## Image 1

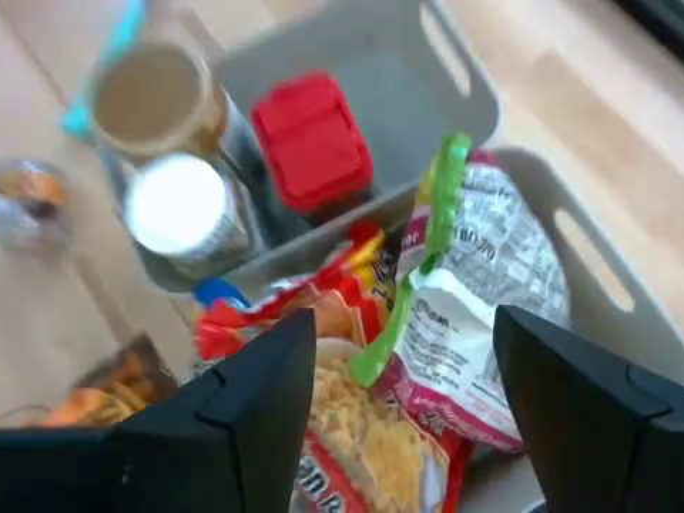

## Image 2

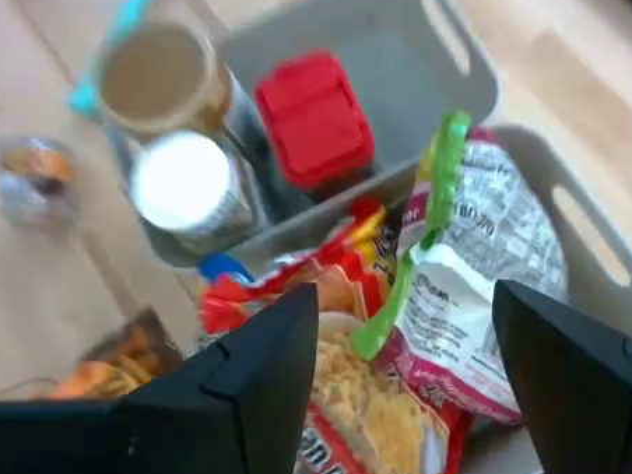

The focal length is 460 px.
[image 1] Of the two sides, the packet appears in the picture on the right.
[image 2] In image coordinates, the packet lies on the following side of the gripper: right.
